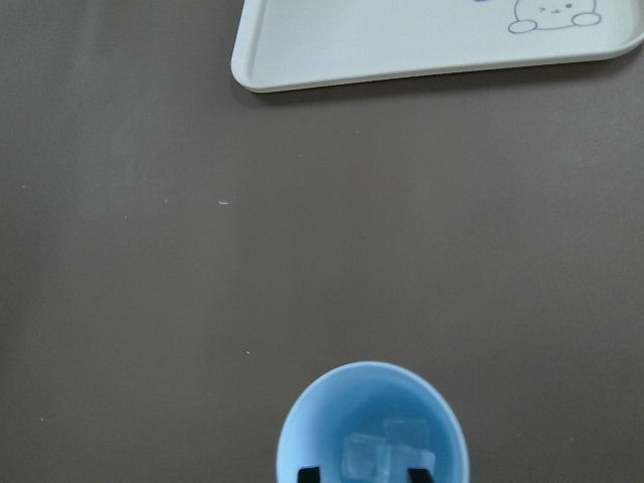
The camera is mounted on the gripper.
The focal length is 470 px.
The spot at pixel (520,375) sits 25.2 centimeters from the camera.
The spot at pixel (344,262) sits 30.6 centimeters from the camera.
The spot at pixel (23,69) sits 48.9 centimeters from the camera.
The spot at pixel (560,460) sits 23.3 centimeters from the camera.
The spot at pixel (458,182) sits 30.3 centimeters from the camera.
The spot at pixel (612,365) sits 24.1 centimeters from the camera.
